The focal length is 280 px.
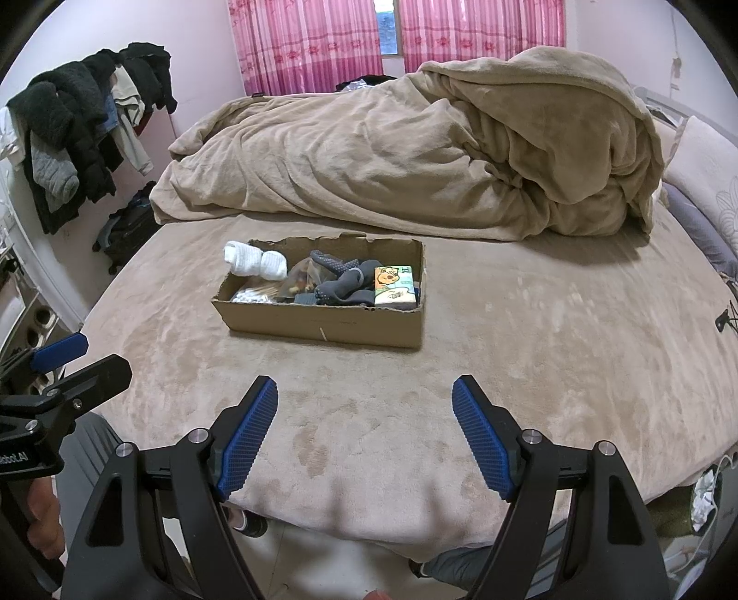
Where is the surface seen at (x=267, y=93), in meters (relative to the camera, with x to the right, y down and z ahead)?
(-0.950, -2.057, 2.111)

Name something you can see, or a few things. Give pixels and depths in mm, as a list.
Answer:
- heaped blanket (415, 162): 401 mm
- rolled white sock (256, 263): 337 mm
- cartoon-printed tissue pack (395, 286): 323 mm
- bed (554, 333): 316 mm
- cardboard box (323, 323): 307 mm

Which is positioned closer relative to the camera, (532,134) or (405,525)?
(405,525)

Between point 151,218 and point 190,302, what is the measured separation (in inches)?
48.39

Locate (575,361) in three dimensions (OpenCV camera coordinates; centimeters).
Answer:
(26.9, 7.5, 28.4)

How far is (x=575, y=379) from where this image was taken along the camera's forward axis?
0.268 metres

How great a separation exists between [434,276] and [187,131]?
75.6 centimetres

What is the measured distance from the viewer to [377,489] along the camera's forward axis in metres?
0.229

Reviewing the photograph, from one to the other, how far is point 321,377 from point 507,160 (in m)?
0.475

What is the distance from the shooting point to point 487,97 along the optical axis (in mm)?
325

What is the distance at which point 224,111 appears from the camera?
1.946 ft

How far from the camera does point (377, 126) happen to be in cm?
43.5

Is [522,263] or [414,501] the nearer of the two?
[414,501]

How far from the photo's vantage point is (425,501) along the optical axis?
0.217m

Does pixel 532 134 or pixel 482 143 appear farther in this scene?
pixel 482 143

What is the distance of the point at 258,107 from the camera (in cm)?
66.5

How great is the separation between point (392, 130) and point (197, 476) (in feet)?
1.651

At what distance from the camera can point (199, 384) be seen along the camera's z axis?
30.9 centimetres
